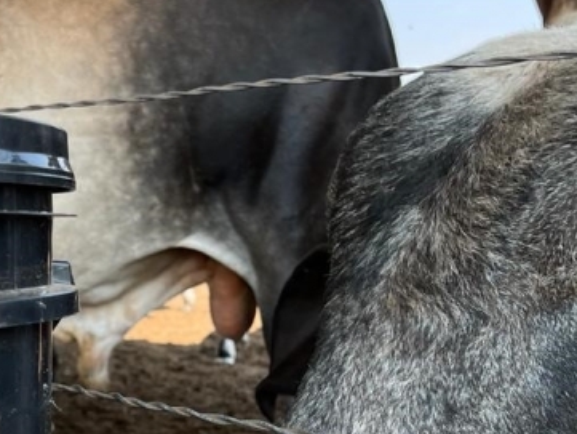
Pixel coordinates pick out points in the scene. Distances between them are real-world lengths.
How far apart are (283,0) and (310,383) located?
1.84 meters

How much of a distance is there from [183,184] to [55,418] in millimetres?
1553

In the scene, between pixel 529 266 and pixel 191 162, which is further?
pixel 191 162

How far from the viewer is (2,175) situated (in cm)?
83

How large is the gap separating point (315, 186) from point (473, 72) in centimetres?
121

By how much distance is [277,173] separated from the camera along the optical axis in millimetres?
2924

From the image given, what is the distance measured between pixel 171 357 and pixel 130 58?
284 cm

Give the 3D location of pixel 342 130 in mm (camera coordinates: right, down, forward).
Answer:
(146, -232, 2923)

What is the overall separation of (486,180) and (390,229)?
15cm

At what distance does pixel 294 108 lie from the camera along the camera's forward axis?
2896 mm

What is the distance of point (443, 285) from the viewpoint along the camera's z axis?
4.38 feet

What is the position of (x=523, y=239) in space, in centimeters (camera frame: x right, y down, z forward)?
(28, 3, 132)

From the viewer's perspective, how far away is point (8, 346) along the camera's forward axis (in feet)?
2.76

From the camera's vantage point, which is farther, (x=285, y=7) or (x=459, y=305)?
(x=285, y=7)

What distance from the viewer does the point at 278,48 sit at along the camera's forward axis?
2973 mm

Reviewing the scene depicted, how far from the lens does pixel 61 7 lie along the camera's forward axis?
3030 mm

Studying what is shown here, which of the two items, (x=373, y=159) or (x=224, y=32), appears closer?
(x=373, y=159)

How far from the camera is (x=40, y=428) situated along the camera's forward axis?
0.89 metres

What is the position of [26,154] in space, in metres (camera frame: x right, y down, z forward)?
(-0.21, -0.05, 0.87)

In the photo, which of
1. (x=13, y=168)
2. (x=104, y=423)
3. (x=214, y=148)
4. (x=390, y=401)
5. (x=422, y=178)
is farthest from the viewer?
(x=104, y=423)

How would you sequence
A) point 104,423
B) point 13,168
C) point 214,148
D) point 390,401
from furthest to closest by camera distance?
point 104,423 > point 214,148 > point 390,401 > point 13,168

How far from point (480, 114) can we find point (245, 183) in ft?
4.76

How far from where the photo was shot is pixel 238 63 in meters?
2.98
